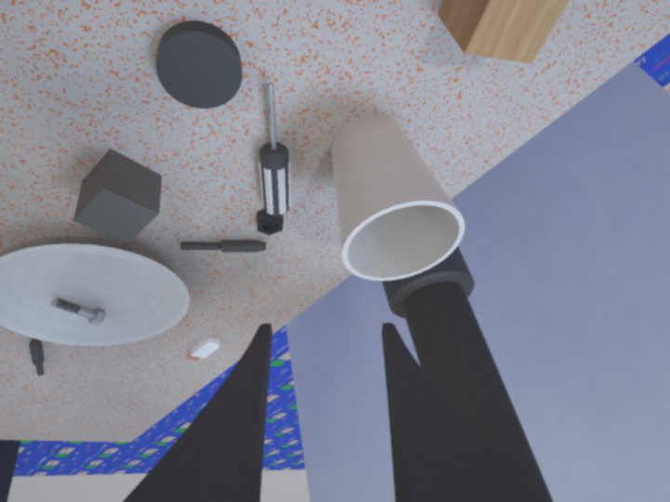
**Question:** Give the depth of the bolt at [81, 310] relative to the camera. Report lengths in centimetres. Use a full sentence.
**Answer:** The depth of the bolt at [81, 310] is 36 centimetres.

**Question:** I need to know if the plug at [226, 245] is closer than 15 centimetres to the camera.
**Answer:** no

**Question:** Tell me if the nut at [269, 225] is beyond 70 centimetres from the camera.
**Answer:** no

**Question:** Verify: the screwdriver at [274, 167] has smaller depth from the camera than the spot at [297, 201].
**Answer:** yes

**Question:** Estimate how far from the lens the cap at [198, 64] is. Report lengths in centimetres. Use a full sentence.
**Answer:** Relative to the camera, the cap at [198, 64] sits at a depth of 22 centimetres.

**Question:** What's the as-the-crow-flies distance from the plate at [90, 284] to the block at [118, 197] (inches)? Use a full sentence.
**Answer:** The 3D distance between the plate at [90, 284] and the block at [118, 197] comes to 6 inches.

